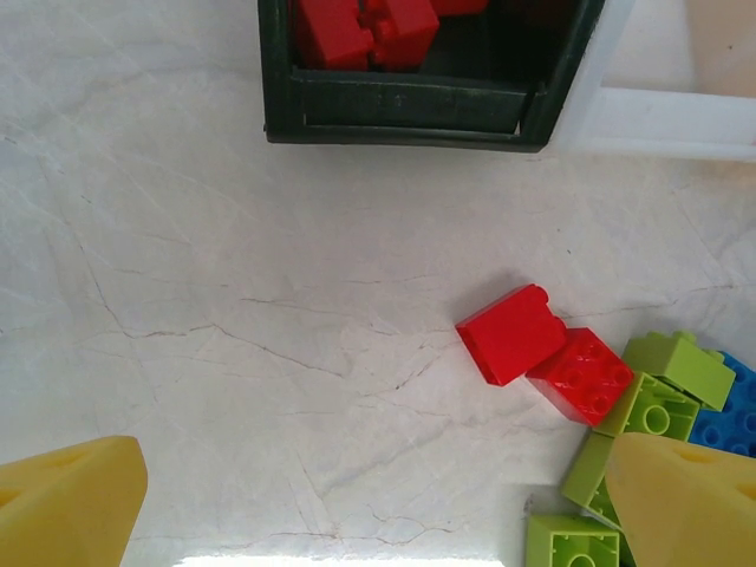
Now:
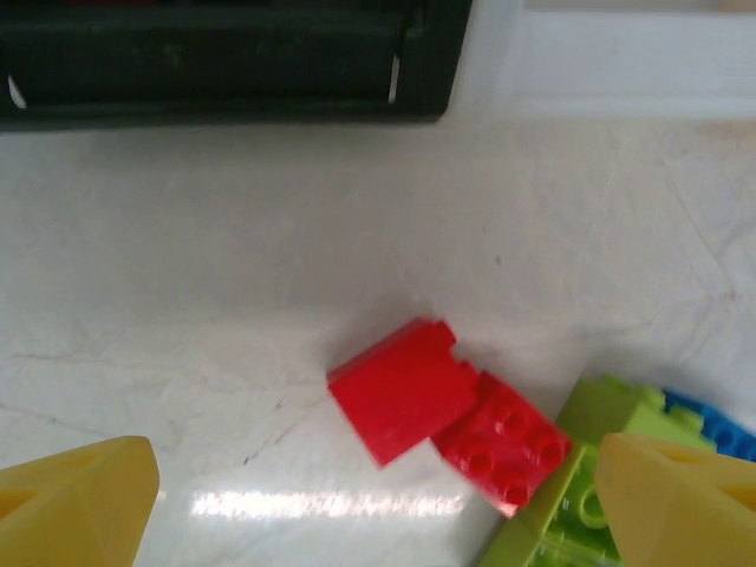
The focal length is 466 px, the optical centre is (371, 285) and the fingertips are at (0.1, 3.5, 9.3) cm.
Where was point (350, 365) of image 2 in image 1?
[474, 315]
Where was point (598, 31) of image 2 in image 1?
[641, 100]
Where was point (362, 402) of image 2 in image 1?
[488, 337]
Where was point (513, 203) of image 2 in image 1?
[577, 214]
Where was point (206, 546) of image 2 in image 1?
[365, 454]
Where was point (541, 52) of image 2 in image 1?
[608, 110]
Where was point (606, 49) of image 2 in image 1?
[645, 110]
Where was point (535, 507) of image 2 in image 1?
[613, 417]
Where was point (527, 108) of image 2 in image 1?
[596, 144]
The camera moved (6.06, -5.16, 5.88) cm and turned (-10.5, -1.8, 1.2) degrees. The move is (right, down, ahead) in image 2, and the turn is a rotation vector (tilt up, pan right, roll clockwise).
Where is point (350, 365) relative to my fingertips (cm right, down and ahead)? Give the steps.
In image 1: (474, 315)
Lens distortion: small
With the camera's turn undone = (474, 315) rotated by (10.5, 1.8, -1.2) degrees = (490, 227)
Parallax in x = 490 - 350 = 140 px
Pixels from centre = 490 - 371 = 119 px
Depth = (focal length · move right - pixels from centre · move ahead) / parallax = (466 · 6.06 - 119 · 5.88) / 140 = (2823.96 - 699.72) / 140 = 2124.24 / 140 = 15.2 cm
Right of the camera = (x - centre x) · depth / focal length = (350 - 371) · 15.2 / 466 = -0.7 cm
Down from the camera = (y - centre y) · depth / focal length = (365 - 285) · 15.2 / 466 = 2.6 cm
From the fingertips = (right, down, depth) - fingertips = (-0.7, 2.6, 15.2) - (0.1, 3.5, 9.3) = (-0.8, -0.9, 5.9) cm
If I closed now, would that point be between the fingertips? no
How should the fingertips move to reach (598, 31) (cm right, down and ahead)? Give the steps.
In image 1: (641, 100)
Lens distortion: small
With the camera's turn undone = (641, 100) rotated by (10.5, 1.8, -1.2) degrees = (684, -20)
Parallax in x = 684 - 598 = 86 px
Pixels from centre = 684 - 371 = 313 px
Depth = (focal length · move right - pixels from centre · move ahead) / parallax = (466 · 6.06 - 313 · 5.88) / 86 = (2823.96 - 1840.44) / 86 = 983.52 / 86 = 11.4 cm
Right of the camera = (x - centre x) · depth / focal length = (598 - 371) · 11.4 / 466 = 5.6 cm
Down from the camera = (y - centre y) · depth / focal length = (31 - 285) · 11.4 / 466 = -6.2 cm
From the fingertips = (right, down, depth) - fingertips = (5.6, -6.2, 11.4) - (0.1, 3.5, 9.3) = (5.5, -9.7, 2.1) cm
If I closed now, would that point be between the fingertips? no
